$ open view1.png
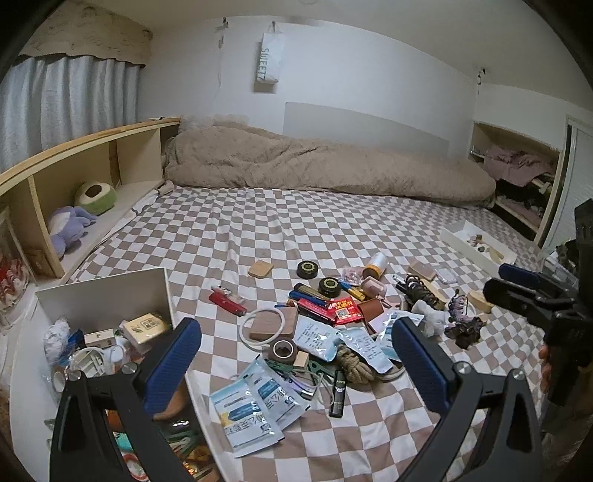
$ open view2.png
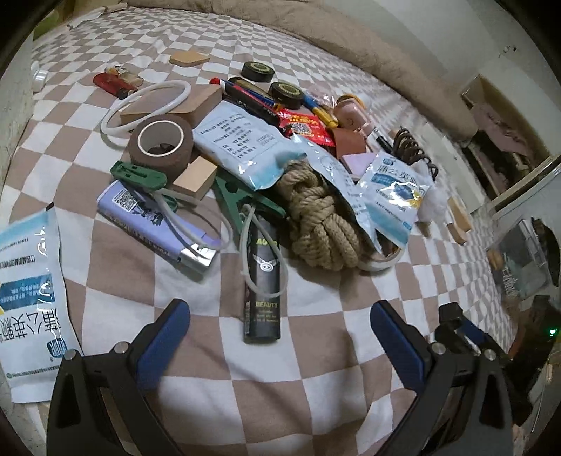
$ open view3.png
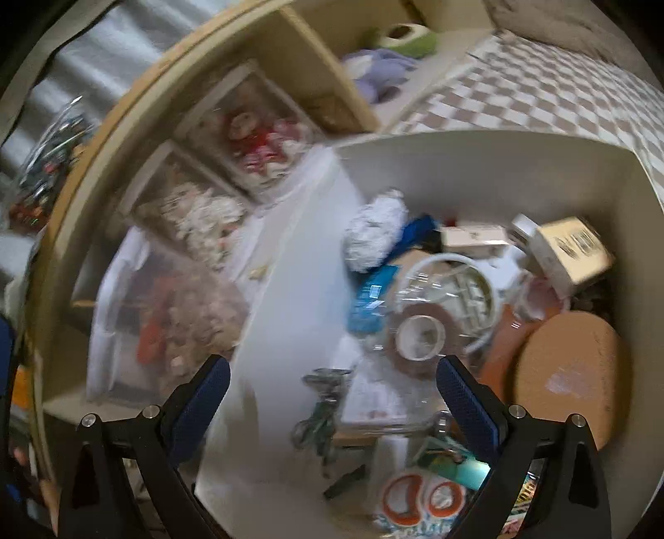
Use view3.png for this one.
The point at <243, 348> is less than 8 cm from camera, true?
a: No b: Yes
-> a: No
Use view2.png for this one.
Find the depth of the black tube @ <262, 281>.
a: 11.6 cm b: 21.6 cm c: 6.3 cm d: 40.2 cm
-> a: 11.6 cm
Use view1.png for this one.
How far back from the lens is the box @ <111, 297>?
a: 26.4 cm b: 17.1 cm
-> a: 26.4 cm
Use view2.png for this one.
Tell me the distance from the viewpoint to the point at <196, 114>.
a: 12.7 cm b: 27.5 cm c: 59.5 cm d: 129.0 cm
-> a: 12.7 cm
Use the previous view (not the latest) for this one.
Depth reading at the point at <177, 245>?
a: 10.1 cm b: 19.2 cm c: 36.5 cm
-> a: 10.1 cm
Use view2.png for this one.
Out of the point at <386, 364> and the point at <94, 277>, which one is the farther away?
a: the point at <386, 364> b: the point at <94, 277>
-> a: the point at <386, 364>
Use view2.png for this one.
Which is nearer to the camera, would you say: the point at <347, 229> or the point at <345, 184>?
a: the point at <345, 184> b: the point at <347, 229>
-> b: the point at <347, 229>
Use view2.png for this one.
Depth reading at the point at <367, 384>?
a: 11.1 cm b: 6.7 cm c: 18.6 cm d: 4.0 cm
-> a: 11.1 cm
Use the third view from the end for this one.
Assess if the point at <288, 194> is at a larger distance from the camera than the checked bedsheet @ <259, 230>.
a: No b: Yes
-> b: Yes
